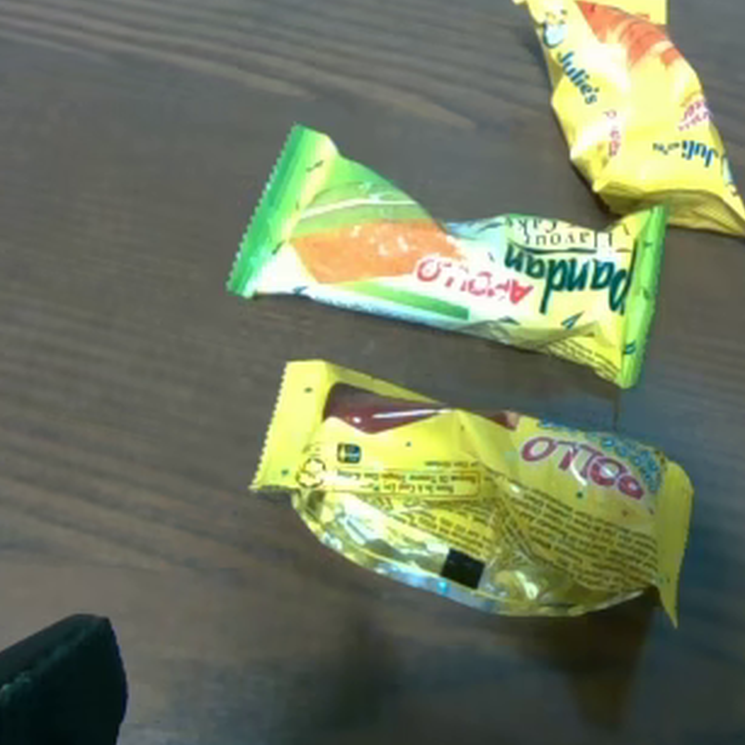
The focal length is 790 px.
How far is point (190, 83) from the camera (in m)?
0.287
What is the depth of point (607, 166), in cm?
25.5
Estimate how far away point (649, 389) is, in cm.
23.6
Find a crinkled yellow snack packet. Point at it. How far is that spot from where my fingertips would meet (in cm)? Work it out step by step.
Where the fingertips would meet: at (469, 663), depth ≈ 9.5 cm
Crinkled yellow snack packet: at (515, 513), depth ≈ 18.4 cm
Forward = object depth − fingertip depth = 18.4 − 9.5 = 8.9 cm
Right of the fingertips ≈ 1.0 cm
Down from the fingertips ≈ -0.4 cm
Total distance = √(forward² + right² + down²) = √(8.9² + 1.0² + (-0.4)²) = 9.0 cm
